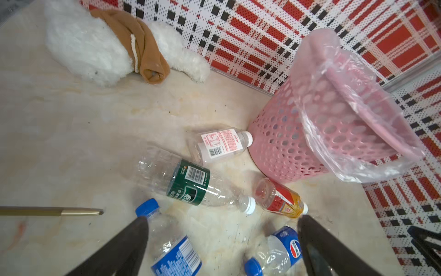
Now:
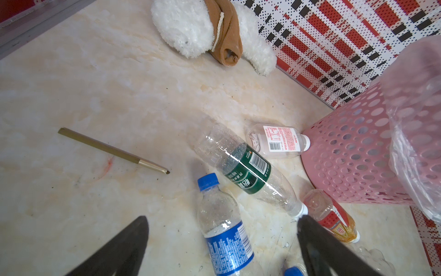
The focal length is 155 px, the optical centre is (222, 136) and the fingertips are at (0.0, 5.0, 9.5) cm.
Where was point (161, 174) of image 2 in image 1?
[93, 217]
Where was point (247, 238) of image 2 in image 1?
[193, 251]
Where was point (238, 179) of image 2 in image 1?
[179, 196]
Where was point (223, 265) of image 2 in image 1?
out of view
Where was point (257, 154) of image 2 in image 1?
[194, 166]
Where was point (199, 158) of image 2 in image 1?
[139, 186]
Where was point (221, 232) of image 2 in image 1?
[161, 258]
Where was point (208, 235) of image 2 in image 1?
[152, 264]
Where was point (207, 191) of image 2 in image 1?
[147, 219]
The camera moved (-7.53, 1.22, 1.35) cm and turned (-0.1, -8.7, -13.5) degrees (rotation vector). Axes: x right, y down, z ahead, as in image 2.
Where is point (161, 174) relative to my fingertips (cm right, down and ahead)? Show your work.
Same point in image 1: (93, 217)
Lens distortion: small
With the camera's turn undone = (93, 217) rotated by (0.1, 8.7, 13.5) degrees = (116, 182)
Parallax in x = 116 − 161 = -45 px
Pixels from centre = 116 − 222 = -106 px
Depth = (focal length × move right − pixels from centre × move ahead) / parallax = (155 × (-7.53) − (-106) × 1.35) / (-45) = (-1167.15 − (-143.1)) / (-45) = -1024.05 / (-45) = 22.8 cm
Right of the camera ≈ -9.1 cm
Down from the camera ≈ 5.2 cm
From the fingertips = (right, down, depth) − fingertips = (-9.1, 5.2, 22.8) − (0.0, 5.0, 9.5) = (-9.1, 0.2, 13.3) cm
Would closing now pinch that exact spot? no
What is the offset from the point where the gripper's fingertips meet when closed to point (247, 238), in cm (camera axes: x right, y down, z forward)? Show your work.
Same point in image 1: (193, 251)
Lens distortion: small
With the camera's turn undone = (193, 251) rotated by (0.1, 8.7, 13.5) degrees = (192, 240)
Parallax in x = 192 − 247 = -55 px
Pixels from centre = 192 − 222 = -30 px
Depth = (focal length × move right − pixels from centre × move ahead) / parallax = (155 × (-7.53) − (-30) × 1.35) / (-55) = (-1167.15 − (-40.5)) / (-55) = -1126.65 / (-55) = 20.5 cm
Right of the camera ≈ 3.3 cm
Down from the camera ≈ 12.6 cm
From the fingertips = (right, down, depth) − fingertips = (3.3, 12.6, 20.5) − (0.0, 5.0, 9.5) = (3.3, 7.6, 11.0) cm
Would closing now pinch that exact spot? no
